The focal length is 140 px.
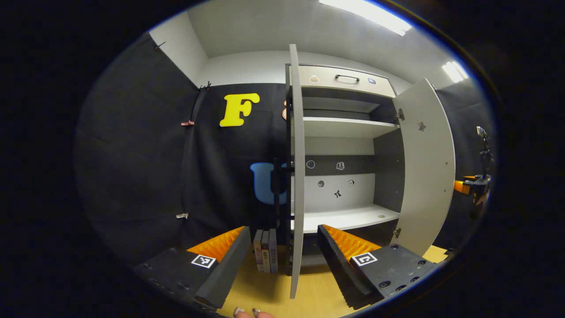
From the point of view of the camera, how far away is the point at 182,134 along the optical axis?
74.7 centimetres

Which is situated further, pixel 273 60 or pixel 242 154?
pixel 273 60

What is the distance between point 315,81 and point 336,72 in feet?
0.45

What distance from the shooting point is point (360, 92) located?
1.614ft

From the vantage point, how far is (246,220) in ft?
2.95

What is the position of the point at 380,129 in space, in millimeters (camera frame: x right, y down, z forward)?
(468, -167, 543)

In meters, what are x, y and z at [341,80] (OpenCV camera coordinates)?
(0.262, -0.404, 0.491)

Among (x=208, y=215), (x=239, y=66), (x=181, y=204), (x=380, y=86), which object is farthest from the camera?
(x=239, y=66)

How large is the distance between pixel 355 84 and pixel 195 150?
1.03 meters

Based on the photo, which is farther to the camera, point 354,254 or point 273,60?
point 273,60

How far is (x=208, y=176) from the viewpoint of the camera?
0.85m

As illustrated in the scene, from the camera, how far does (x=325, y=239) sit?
113 millimetres

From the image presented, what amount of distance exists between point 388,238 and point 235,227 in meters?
0.98

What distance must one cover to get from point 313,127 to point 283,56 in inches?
53.76

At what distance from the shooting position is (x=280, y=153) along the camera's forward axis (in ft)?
3.26

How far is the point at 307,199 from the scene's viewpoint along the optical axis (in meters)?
0.73

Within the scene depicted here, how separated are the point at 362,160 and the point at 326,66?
0.60 m

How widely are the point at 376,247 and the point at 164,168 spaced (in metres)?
0.89

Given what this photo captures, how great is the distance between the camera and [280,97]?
3.403 feet

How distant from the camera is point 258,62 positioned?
1.17 metres

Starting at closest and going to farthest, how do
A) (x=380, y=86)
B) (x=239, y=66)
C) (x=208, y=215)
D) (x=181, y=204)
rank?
(x=380, y=86) → (x=181, y=204) → (x=208, y=215) → (x=239, y=66)

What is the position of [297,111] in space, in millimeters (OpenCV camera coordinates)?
(25, -90, 217)
